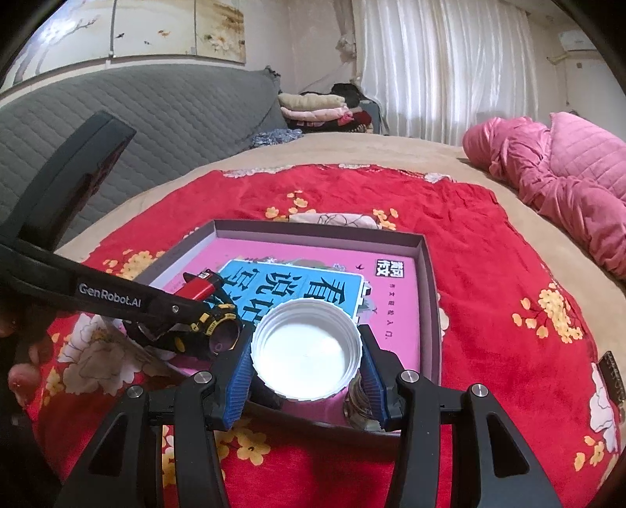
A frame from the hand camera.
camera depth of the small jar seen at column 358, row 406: 11.3 centimeters
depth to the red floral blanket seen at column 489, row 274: 23.9 centimeters
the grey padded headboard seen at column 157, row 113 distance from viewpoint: 66.7 centimeters
